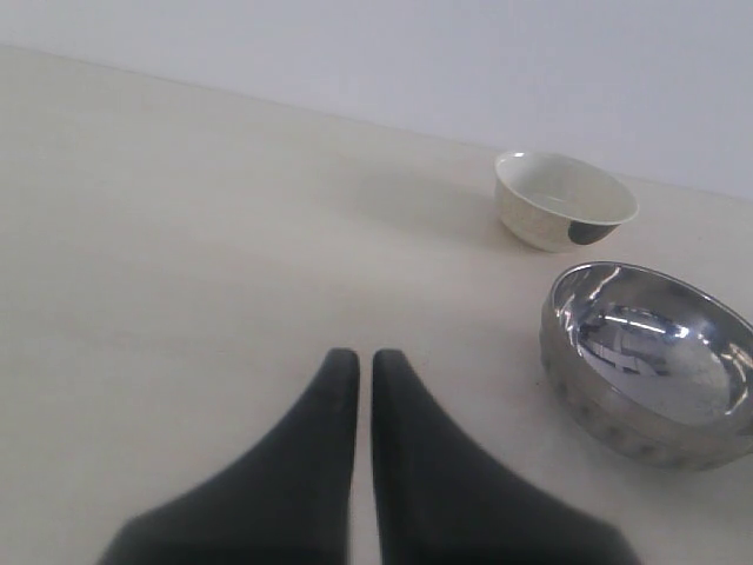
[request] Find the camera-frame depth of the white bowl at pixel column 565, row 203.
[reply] 54.1 cm
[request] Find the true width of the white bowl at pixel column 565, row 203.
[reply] 11.6 cm
